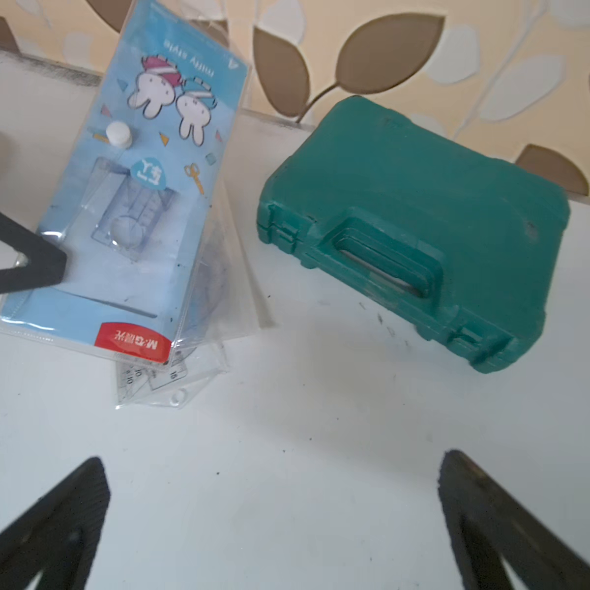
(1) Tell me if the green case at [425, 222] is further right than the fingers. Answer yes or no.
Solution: Yes.
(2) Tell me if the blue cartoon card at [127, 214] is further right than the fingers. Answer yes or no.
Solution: No.
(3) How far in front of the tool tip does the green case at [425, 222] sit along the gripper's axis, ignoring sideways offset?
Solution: About 21.0 cm.
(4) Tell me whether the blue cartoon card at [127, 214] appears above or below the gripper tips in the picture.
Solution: Above.
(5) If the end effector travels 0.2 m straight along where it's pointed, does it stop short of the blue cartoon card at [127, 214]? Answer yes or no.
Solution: No.
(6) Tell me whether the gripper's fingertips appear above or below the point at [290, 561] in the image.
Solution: Above.
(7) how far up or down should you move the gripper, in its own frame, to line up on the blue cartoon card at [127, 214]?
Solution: 3.8 cm up.
